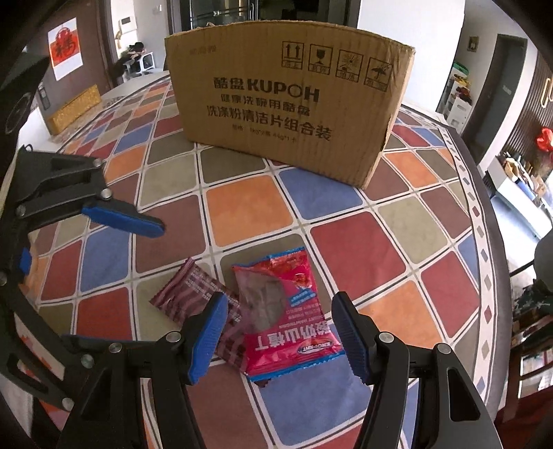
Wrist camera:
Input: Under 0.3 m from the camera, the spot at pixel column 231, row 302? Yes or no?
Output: Yes.
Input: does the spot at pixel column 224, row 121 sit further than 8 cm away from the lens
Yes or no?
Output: Yes.
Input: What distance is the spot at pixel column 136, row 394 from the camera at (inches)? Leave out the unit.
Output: 1.9
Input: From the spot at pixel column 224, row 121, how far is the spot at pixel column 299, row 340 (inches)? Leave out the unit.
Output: 8.2
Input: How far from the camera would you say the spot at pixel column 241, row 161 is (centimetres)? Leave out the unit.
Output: 21.9
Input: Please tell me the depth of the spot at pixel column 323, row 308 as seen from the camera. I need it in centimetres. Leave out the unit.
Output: 13.8
